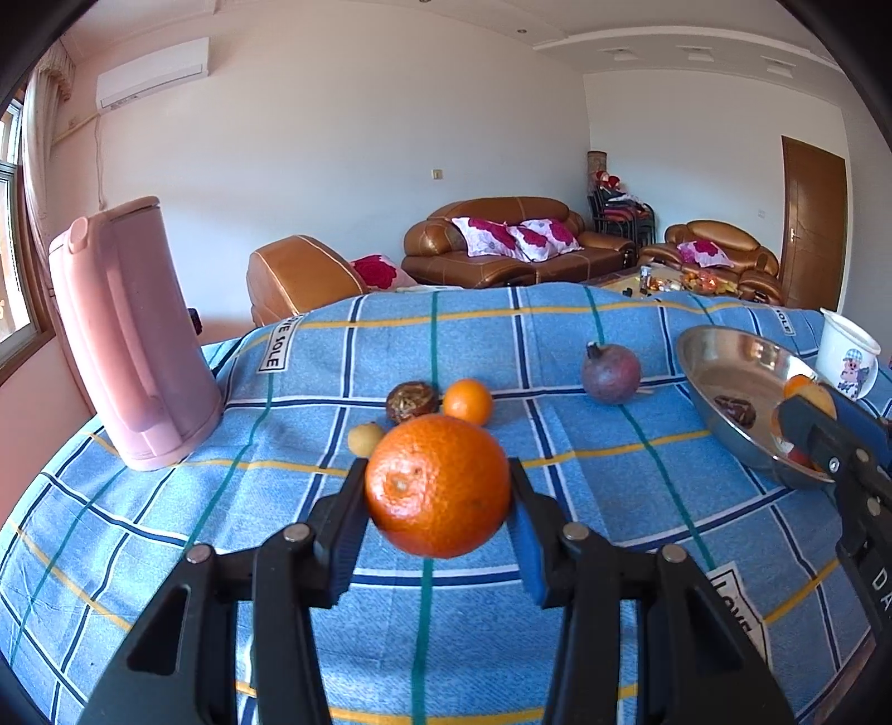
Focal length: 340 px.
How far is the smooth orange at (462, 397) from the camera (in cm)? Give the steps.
Physical size ~ 3.5 cm
Opposite edges: (445, 392), (491, 407)
Apparent size = sqrt((491 - 445)**2 + (407 - 392)**2) = 48 px
Depth = focal length * physical size / apparent size = 340 * 3.5 / 48 = 24.8 cm
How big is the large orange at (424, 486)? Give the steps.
Physical size ~ 4.2 cm
Opposite edges: (365, 486), (509, 486)
Apparent size = 509 - 365 = 144 px
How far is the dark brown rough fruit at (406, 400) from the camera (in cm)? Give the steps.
Physical size ~ 4.1 cm
Opposite edges: (386, 408), (436, 391)
Apparent size = sqrt((436 - 386)**2 + (408 - 391)**2) = 53 px
Depth = focal length * physical size / apparent size = 340 * 4.1 / 53 = 26.3 cm
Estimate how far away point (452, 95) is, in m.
2.196
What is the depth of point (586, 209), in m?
3.621
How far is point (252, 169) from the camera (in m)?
1.670
